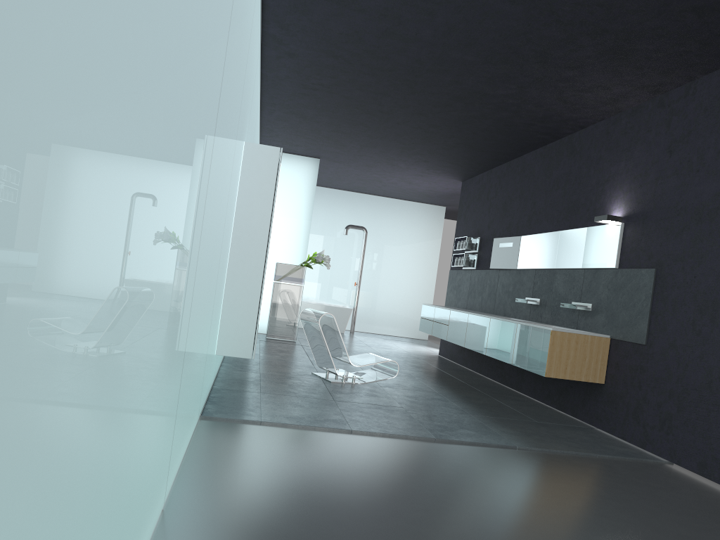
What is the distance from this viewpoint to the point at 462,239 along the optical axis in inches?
494

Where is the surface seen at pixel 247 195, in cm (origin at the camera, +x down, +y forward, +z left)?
(-90, 642, 116)

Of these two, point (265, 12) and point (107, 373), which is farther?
point (265, 12)

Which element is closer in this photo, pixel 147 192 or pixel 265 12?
pixel 147 192

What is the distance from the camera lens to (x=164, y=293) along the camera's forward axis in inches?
87.4

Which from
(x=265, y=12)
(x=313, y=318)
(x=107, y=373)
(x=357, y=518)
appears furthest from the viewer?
(x=313, y=318)

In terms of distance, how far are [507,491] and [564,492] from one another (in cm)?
48

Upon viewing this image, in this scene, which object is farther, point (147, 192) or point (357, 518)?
point (357, 518)

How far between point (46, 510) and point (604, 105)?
762 cm

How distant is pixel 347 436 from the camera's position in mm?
5282

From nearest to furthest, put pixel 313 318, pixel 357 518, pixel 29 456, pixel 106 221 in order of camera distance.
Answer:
pixel 29 456 → pixel 106 221 → pixel 357 518 → pixel 313 318

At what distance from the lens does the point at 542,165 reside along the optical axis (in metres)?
9.61

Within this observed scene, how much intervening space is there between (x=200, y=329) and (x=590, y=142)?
20.5 feet

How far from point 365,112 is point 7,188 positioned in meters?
8.73

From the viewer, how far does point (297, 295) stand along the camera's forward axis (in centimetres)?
1219

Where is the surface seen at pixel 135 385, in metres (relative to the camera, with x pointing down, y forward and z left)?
(0.31, 1.88, 0.68)

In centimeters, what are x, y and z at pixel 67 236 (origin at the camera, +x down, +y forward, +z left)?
(-8, 103, 48)

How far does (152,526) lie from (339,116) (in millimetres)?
7628

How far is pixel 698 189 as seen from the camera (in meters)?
6.04

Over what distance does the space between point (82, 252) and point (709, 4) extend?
532 centimetres

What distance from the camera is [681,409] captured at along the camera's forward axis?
5.86 metres

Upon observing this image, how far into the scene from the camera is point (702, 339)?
5.72 meters

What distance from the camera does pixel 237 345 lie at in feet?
21.1
